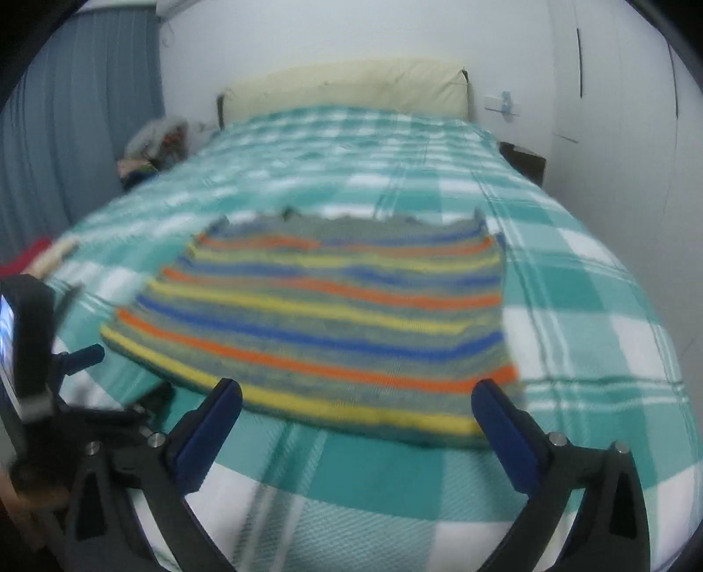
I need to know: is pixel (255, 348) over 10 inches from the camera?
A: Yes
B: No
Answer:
B: No
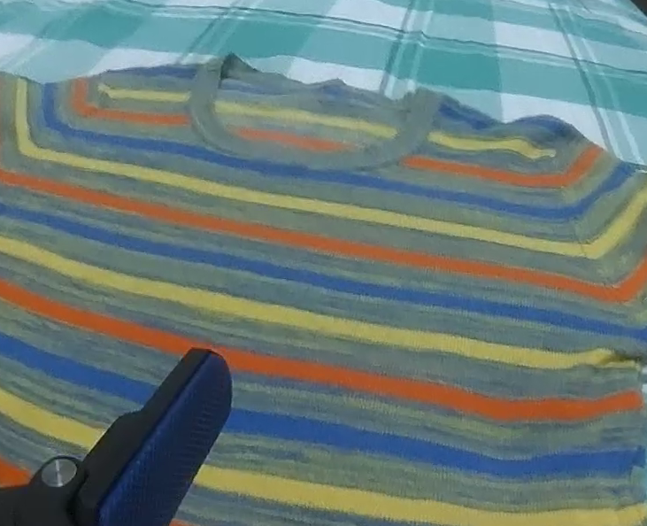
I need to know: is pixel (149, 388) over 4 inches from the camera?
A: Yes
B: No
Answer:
A: Yes
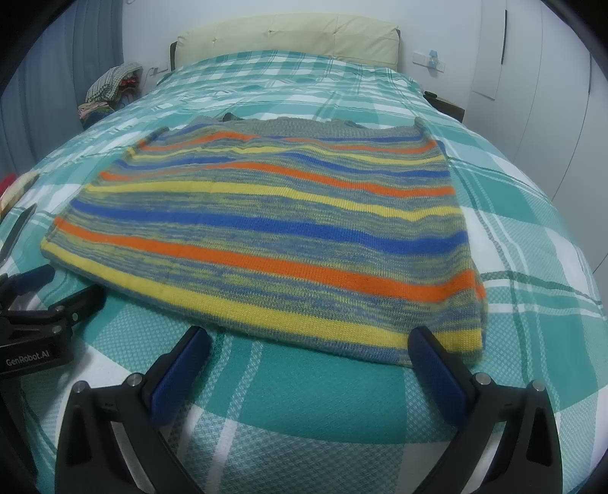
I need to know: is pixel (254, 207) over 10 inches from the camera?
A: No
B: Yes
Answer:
A: No
